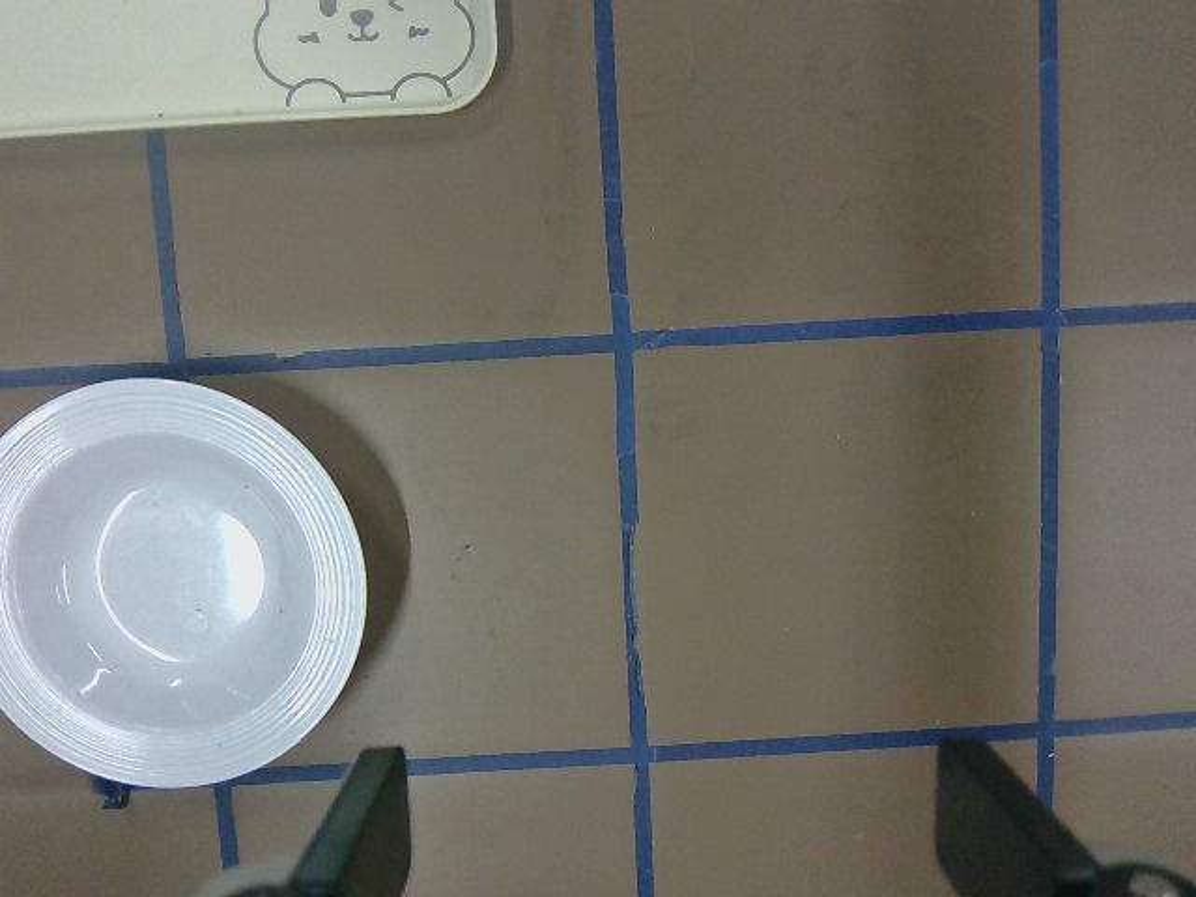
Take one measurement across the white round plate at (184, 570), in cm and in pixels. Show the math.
True size: about 22.2 cm
Opposite edges: (183, 384), (183, 785)
Size in pixels = 785 - 384 = 401 px
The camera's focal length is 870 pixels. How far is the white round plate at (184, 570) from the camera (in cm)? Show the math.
Depth = focal length * true size / size in pixels = 870 * 22.2 / 401 = 48.2 cm
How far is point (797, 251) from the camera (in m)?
0.480
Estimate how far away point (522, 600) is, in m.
0.501
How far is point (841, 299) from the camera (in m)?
0.484
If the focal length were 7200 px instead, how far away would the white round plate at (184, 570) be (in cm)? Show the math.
Depth = focal length * true size / size in pixels = 7200 * 22.2 / 401 = 398.6 cm
